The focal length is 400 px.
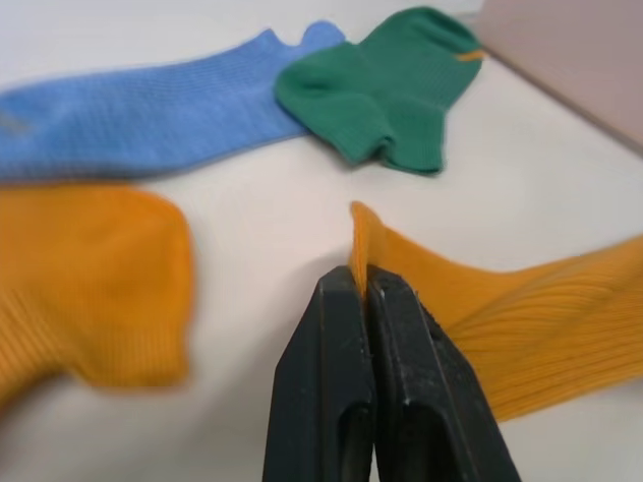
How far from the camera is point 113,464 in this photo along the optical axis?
0.314ft

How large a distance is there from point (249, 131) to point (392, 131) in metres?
0.068

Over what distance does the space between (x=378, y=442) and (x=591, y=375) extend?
7.2 centimetres

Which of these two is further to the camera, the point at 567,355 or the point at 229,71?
the point at 229,71

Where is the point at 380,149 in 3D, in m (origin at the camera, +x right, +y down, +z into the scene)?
(0.028, -0.044, 0.196)

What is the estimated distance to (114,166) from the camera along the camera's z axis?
14.7 cm

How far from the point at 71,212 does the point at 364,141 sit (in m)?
0.120

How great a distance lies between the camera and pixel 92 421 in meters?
0.100

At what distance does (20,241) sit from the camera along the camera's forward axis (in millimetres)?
117

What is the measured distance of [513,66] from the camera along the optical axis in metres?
0.325

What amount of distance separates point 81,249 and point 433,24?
0.305 metres

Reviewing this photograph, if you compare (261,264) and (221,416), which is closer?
(221,416)

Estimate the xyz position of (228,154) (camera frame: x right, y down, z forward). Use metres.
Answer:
(-0.041, -0.039, 0.178)

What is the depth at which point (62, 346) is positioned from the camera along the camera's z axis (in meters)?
0.101

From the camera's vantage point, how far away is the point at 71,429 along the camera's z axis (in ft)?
0.322

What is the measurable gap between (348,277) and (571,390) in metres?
0.068

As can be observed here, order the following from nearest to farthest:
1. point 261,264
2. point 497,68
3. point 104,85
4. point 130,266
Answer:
1. point 130,266
2. point 261,264
3. point 104,85
4. point 497,68

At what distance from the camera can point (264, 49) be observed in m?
0.244

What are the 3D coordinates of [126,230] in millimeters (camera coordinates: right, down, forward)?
(-62, -3, 126)

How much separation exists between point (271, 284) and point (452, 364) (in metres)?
0.084

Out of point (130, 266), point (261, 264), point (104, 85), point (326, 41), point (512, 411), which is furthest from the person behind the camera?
point (326, 41)

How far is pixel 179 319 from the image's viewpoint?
0.118 metres

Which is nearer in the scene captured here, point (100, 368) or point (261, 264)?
point (100, 368)
